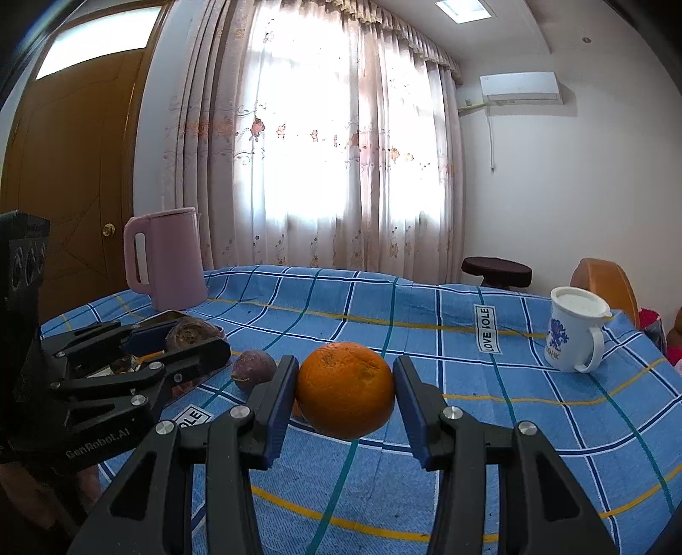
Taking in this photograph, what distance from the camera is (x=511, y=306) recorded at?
36.7 cm

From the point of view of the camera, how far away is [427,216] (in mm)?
2017

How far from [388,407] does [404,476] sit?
10.8 centimetres

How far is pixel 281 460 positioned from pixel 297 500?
0.041m

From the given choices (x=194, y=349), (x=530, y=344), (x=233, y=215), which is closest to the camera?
(x=194, y=349)

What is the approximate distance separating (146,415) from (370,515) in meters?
0.149

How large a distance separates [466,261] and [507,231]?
2.098 feet

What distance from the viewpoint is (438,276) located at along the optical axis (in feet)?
7.174

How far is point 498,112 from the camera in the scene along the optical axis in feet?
5.677

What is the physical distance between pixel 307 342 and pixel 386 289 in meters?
0.168

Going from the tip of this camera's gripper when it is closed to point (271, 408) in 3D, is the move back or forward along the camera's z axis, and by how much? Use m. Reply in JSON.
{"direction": "back", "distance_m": 0.050}

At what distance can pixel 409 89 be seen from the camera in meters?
1.548

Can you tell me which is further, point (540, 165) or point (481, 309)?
point (540, 165)

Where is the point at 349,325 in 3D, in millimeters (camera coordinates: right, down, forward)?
(9, 50, 419)

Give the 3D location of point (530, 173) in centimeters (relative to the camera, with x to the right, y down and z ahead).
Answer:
(167.7, -108.9, 172.9)

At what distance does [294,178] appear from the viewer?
123.8 centimetres

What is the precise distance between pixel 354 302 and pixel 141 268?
107.0 cm

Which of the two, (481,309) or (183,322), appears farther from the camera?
(481,309)

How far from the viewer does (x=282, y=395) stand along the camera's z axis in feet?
0.292

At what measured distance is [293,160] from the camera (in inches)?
47.18

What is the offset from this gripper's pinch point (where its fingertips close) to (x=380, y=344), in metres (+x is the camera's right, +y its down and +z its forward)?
(0.049, 0.034, 0.232)

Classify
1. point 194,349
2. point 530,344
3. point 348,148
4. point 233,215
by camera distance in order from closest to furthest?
point 194,349 → point 530,344 → point 233,215 → point 348,148

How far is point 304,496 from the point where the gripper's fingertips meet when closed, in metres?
0.112

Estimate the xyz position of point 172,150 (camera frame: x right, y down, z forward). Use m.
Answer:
(-0.710, -0.596, 0.790)

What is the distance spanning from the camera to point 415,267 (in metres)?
2.120

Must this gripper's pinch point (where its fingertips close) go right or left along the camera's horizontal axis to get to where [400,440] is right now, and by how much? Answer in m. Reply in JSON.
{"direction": "right", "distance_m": 0.047}
